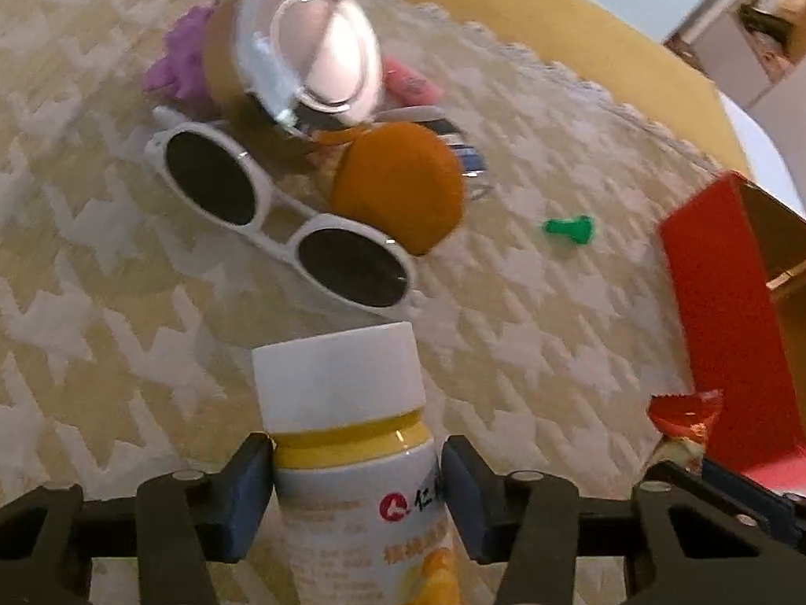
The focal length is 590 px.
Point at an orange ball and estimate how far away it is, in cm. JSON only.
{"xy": [395, 181], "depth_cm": 21.6}
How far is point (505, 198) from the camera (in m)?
0.301
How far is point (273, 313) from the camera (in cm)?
21.9
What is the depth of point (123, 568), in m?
0.159
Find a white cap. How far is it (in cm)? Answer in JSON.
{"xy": [352, 377], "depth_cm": 13.5}
